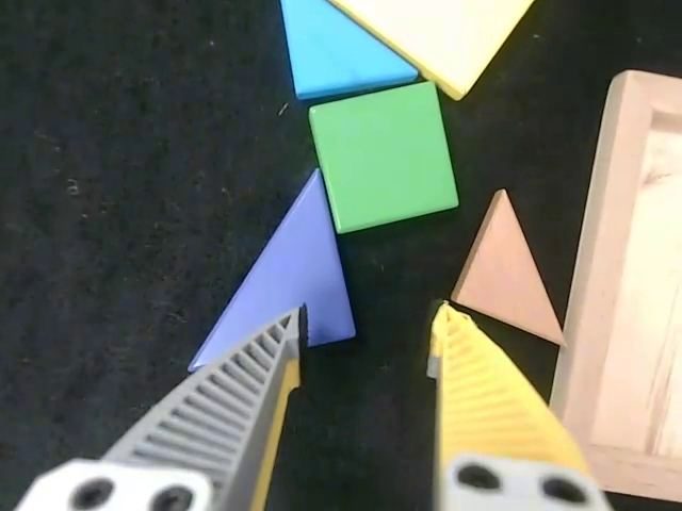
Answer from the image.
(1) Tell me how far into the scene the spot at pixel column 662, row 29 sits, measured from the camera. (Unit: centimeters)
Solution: 14.4
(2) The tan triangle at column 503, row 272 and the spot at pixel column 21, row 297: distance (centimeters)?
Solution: 13.8
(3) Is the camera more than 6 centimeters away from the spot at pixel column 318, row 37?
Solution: Yes.
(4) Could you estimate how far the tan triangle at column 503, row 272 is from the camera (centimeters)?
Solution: 13.6
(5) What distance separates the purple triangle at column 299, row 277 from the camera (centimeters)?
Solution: 13.2
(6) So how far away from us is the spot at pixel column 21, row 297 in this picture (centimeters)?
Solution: 14.0
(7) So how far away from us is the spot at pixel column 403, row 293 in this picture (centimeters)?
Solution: 14.4
